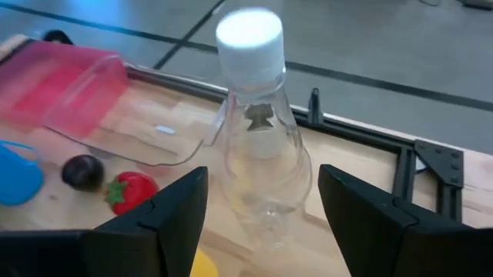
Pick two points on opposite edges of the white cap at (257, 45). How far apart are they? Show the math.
Actual size ≈ 2.8 cm
Opposite edges: (219, 51), (283, 42)
Apparent size = √((283 − 219)² + (51 − 42)²) = 65 px
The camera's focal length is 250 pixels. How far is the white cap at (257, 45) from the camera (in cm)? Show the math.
Distance from the camera = focal length × actual size ÷ apparent size = 250 × 2.8 ÷ 65 = 10.8 cm
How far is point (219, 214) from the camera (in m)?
0.360
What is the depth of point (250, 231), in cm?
34.1
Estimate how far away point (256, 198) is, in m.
0.196
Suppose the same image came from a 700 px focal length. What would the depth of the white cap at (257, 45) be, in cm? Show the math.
Distance from the camera = focal length × actual size ÷ apparent size = 700 × 2.8 ÷ 65 = 30.2 cm
